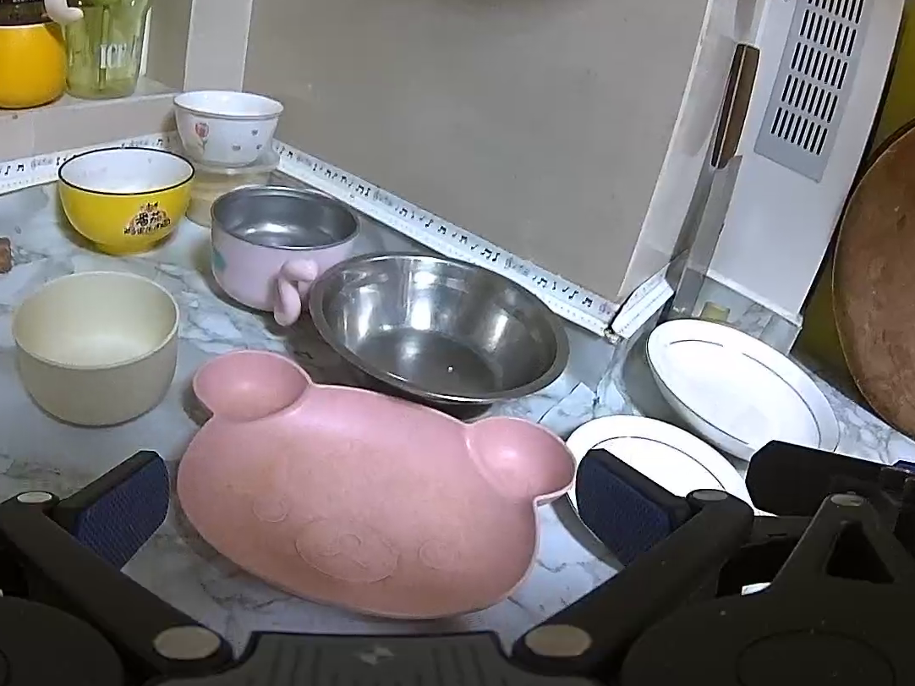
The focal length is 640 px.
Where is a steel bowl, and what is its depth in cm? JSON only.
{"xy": [439, 331], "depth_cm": 52.6}
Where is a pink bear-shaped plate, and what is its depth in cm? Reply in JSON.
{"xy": [354, 499], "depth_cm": 35.9}
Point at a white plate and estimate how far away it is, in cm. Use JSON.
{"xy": [744, 396], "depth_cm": 53.7}
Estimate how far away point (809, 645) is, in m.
0.049
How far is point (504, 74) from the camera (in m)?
0.484
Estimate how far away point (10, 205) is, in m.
0.541
